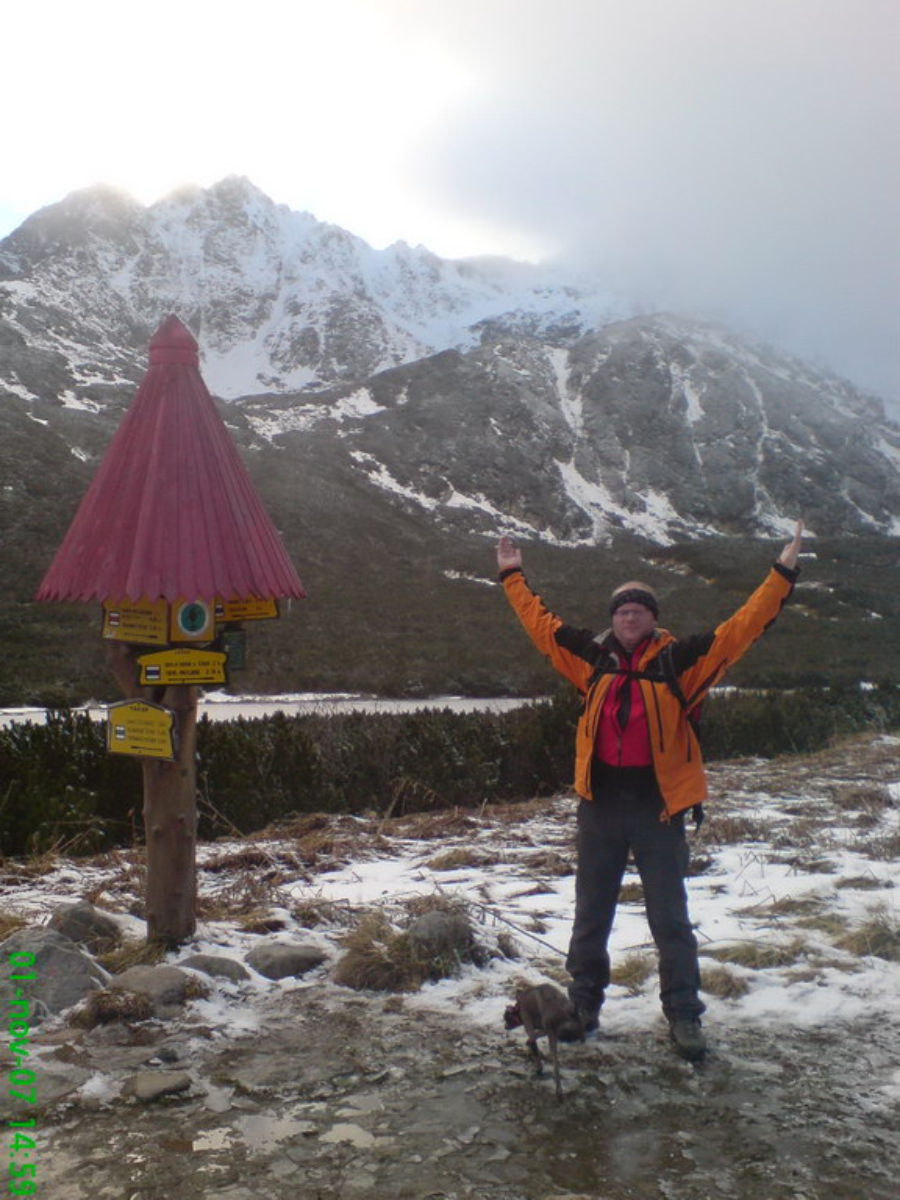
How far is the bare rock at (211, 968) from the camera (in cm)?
362.5
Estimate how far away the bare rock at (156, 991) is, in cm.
337.7
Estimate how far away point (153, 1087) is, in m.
2.732
